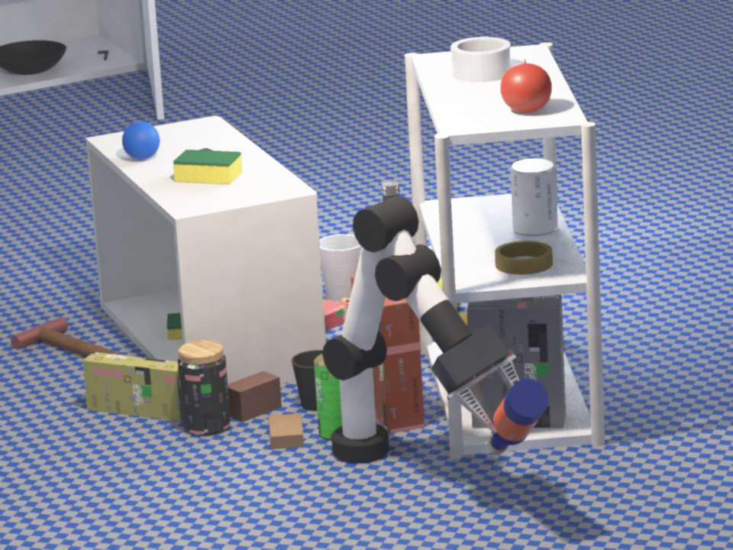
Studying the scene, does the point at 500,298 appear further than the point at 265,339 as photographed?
No

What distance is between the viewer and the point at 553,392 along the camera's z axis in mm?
4859

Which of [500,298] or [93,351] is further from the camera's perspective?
[93,351]

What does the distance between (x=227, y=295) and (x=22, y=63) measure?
1949 mm

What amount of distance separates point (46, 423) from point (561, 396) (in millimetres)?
863

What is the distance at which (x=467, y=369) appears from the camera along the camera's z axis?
181.12 inches

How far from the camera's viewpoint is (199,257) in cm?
503.4

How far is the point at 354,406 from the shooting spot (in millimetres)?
4817

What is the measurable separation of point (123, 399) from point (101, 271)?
502 millimetres

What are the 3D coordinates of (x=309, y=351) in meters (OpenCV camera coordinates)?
(-0.094, 0.127, 5.072)

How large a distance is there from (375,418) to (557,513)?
0.384 meters

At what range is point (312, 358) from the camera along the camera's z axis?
16.650ft

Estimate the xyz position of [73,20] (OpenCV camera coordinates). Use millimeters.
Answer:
(-687, -597, 7176)

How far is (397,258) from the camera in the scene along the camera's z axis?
4634 millimetres

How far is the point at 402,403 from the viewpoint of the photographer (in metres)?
4.927

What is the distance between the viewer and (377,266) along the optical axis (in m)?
4.658
